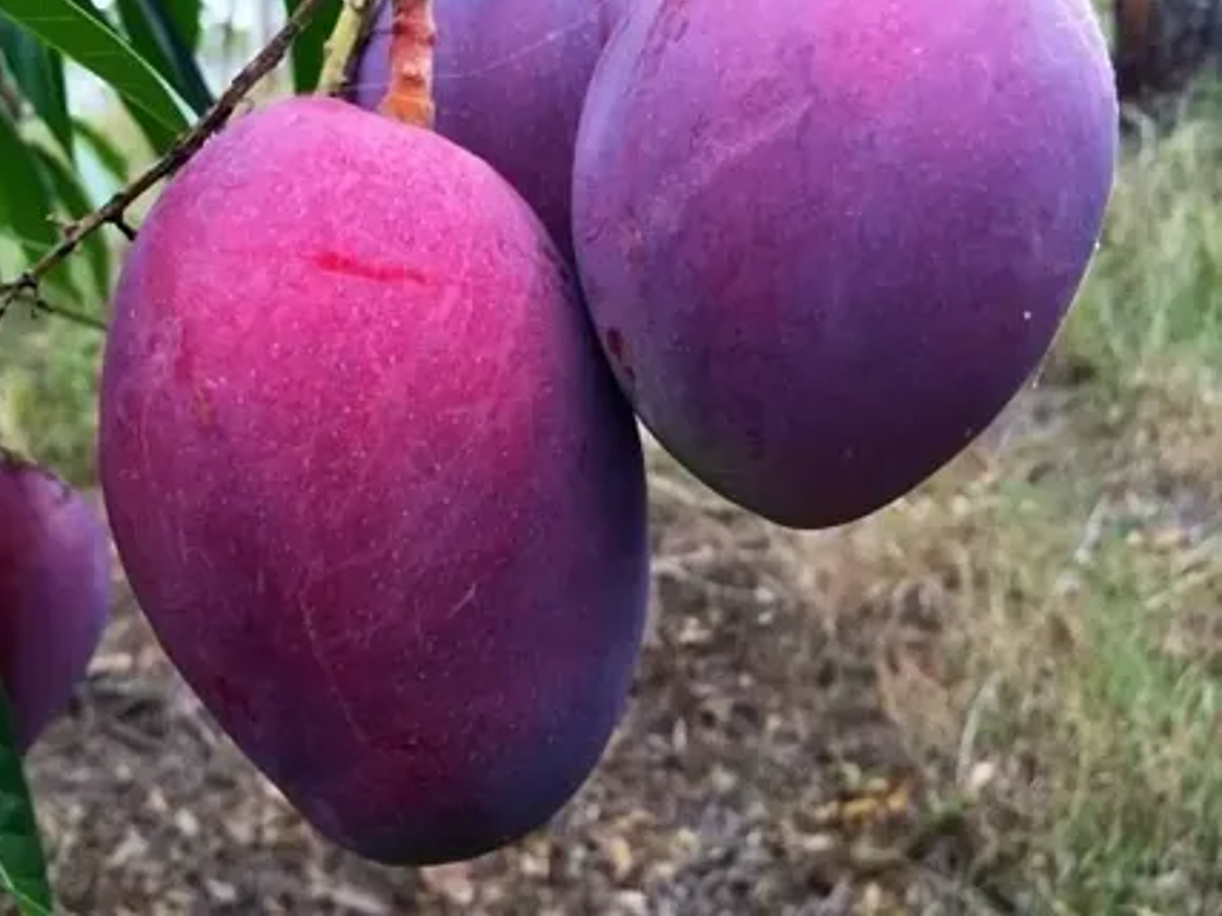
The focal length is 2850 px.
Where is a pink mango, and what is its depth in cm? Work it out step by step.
Position in the image: (376, 482)
Edges: (273, 104), (479, 854)
Apparent span = √((479 − 273)² + (854 − 104)²) = 778 px
True span ≈ 12.7 cm
Depth = focal length × true span / apparent span = 2850 × 12.7 / 778 = 46.5 cm
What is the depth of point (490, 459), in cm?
45.9
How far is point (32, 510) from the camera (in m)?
0.672
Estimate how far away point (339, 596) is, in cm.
45.7
